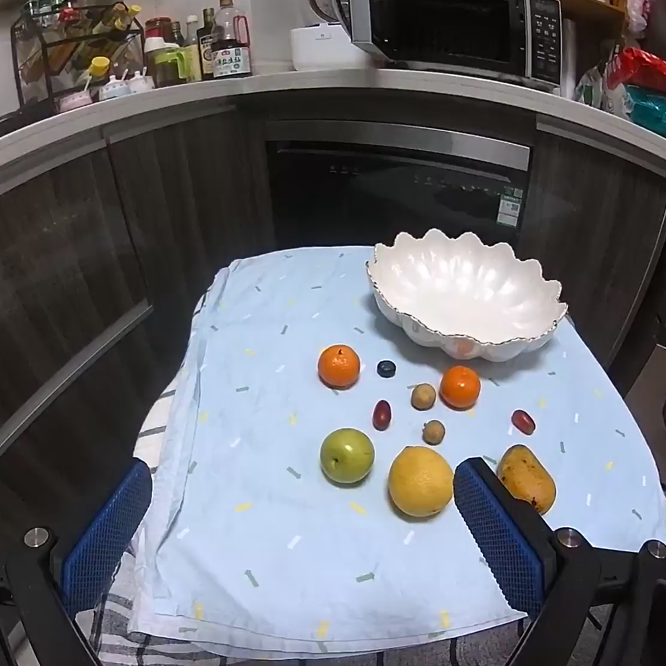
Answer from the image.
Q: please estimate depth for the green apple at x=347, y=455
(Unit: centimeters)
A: 29.5 centimeters
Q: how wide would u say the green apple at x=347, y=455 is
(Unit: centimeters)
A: 4.7 centimeters
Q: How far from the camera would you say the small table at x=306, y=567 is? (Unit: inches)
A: 10.2 inches
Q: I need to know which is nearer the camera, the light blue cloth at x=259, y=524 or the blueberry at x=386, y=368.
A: The light blue cloth
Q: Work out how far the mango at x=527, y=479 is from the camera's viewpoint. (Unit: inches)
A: 10.4 inches
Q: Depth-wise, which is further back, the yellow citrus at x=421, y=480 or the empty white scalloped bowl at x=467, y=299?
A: The empty white scalloped bowl
